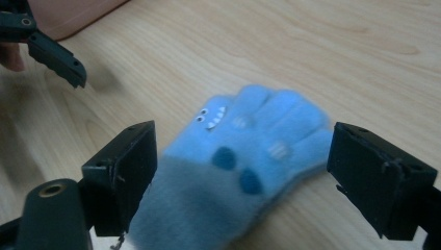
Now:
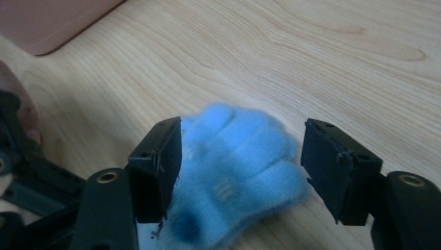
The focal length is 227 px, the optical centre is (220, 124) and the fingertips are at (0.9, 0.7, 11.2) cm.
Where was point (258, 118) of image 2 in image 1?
[294, 96]
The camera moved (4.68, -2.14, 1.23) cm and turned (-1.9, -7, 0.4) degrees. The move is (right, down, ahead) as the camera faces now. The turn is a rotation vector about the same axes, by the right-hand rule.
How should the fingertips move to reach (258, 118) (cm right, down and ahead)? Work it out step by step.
Same point in image 1: (294, 96)
Lens distortion: small
With the camera's turn undone = (294, 96) rotated by (1.9, 7, -0.4) degrees = (326, 86)
Disparity in x = 326 - 258 = 68 px
Pixels from centre = 326 - 220 = 106 px
Depth = (focal length * move right - pixels from centre * move ahead) / disparity = (227 * 4.68 - 106 * 1.23) / 68 = (1062.36 - 130.38) / 68 = 931.98 / 68 = 13.7 cm
Right of the camera = (x - centre x) * depth / focal length = (258 - 220) * 13.7 / 227 = 2.3 cm
Down from the camera = (y - centre y) * depth / focal length = (118 - 124) * 13.7 / 227 = -0.4 cm
Offset = (right, down, depth) - fingertips = (2.3, -0.4, 13.7) - (0.9, 0.7, 11.2) = (1.4, -1.1, 2.5) cm
Would closing now pinch that exact spot? no
